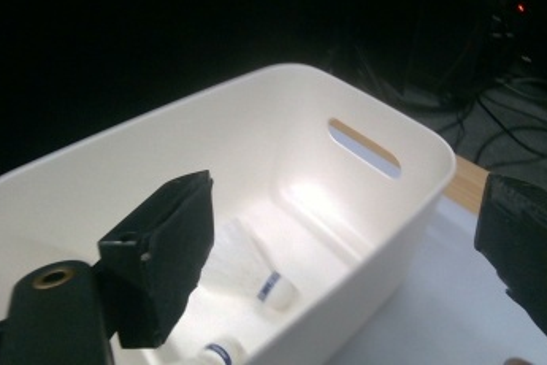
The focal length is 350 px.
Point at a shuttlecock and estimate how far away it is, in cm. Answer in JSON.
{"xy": [240, 273], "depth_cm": 32.1}
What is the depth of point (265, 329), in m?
0.29
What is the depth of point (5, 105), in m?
0.76
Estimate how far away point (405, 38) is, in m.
1.30
